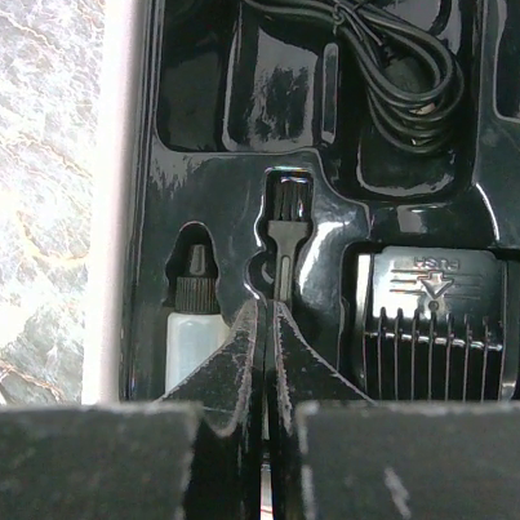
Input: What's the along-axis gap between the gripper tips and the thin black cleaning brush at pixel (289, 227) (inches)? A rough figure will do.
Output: 1
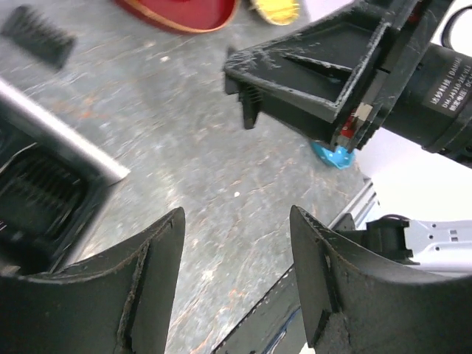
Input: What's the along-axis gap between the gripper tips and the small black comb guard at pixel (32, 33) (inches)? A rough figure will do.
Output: 7
